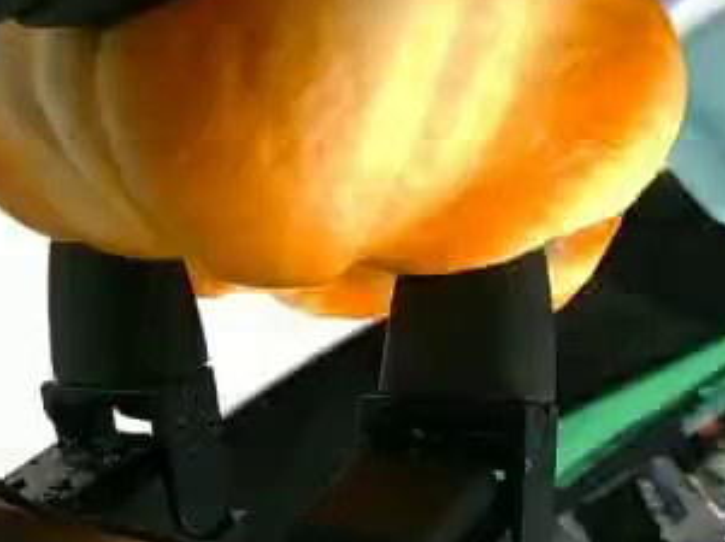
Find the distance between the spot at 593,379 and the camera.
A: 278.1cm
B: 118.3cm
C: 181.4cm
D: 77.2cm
D
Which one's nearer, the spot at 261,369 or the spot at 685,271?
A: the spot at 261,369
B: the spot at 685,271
A
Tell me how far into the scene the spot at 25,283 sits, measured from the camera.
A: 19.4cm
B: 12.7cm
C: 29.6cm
C
